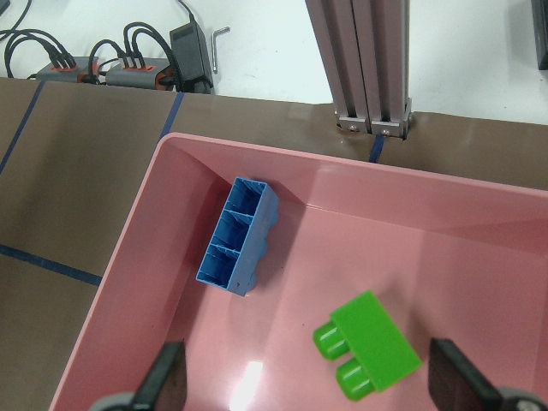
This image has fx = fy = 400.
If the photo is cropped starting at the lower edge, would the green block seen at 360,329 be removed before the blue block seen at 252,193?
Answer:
yes
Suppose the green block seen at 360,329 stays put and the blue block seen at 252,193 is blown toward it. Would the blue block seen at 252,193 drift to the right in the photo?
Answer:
yes
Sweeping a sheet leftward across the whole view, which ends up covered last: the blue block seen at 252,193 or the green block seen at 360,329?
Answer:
the blue block
